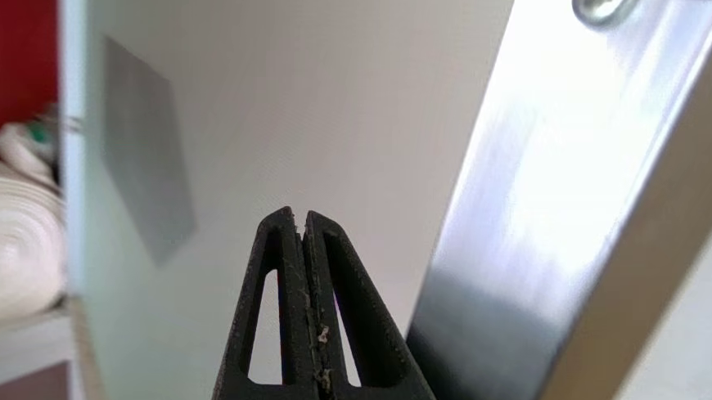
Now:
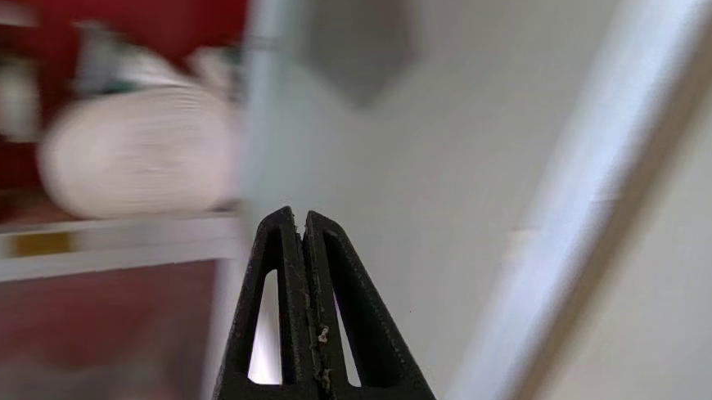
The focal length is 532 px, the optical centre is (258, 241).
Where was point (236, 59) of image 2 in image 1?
[52, 137]
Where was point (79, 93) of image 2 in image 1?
out of view
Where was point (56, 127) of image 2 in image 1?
out of view
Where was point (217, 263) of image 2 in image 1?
[60, 368]
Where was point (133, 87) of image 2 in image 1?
out of view
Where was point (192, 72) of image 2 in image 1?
out of view
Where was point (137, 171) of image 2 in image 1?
out of view
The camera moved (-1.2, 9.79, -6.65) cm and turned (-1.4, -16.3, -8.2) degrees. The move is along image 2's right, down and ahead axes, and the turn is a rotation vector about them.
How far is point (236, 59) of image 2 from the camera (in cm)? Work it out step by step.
In image 1: (52, 137)
Lens distortion: small
With the camera's turn undone = (52, 137) rotated by (1.4, 16.3, 8.2) degrees = (228, 114)
Parallax in y = 114 − 59 = 55 px
Pixels from centre = 114 − 241 = -127 px
Depth = (focal length × move down − pixels from centre × move ahead) / parallax = (532 × 9.79 − (-127) × (-6.65)) / 55 = (5208.28 − 844.55) / 55 = 4363.73 / 55 = 79.3 cm
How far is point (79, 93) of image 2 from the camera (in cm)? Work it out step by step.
In image 1: out of view, so can't triangulate
Depth ≈ 71.6 cm
